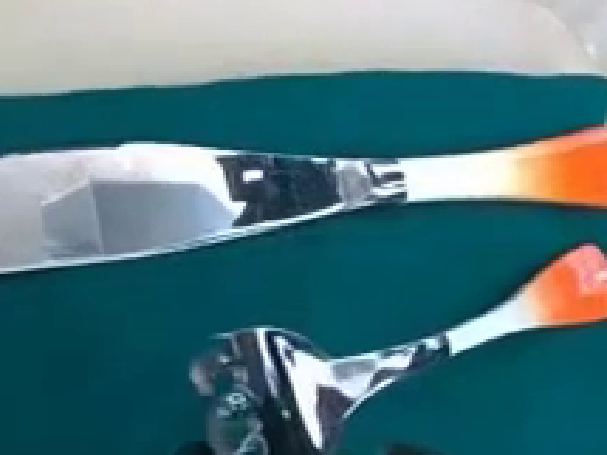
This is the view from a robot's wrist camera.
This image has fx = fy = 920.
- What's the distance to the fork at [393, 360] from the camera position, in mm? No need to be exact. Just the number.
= 199
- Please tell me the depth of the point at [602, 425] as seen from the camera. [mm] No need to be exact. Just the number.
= 242
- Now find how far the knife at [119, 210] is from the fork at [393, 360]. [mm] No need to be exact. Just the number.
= 72
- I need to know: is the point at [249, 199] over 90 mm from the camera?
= yes
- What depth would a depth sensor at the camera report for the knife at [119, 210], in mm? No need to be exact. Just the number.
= 160
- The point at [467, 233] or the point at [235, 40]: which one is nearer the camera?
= point at [235, 40]
